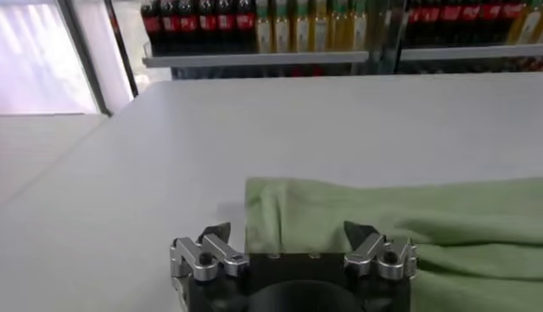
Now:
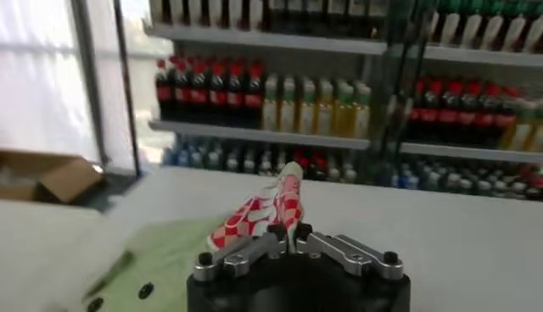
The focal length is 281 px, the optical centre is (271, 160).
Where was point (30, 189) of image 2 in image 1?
hidden
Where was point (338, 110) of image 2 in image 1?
[333, 22]
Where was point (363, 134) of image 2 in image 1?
[361, 45]
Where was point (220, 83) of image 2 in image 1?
[207, 6]
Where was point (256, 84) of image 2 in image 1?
[246, 3]
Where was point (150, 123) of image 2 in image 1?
[143, 59]
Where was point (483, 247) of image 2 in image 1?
[479, 109]
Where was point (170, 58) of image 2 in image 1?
out of view
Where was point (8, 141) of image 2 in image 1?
[9, 106]
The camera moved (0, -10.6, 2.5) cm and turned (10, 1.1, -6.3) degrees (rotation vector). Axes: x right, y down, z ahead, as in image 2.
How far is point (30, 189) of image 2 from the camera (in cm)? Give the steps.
Match in image 1: hidden, so can't triangulate
Depth by eye ≈ 157.0 cm
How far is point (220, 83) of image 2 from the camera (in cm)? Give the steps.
Match in image 1: (207, 6)
Lens distortion: small
With the camera's turn undone = (207, 6) rotated by (-10, -1.1, 6.3) degrees = (220, 58)
Disparity in y = 58 - 83 = -25 px
Pixels from centre = 58 - 160 = -102 px
Depth = (focal length × move down - pixels from centre × move ahead) / disparity = (281 × (-10.6) - (-102) × 2.5) / (-25) = (-2978.6 - (-255)) / (-25) = -2723.6 / (-25) = 108.9 cm
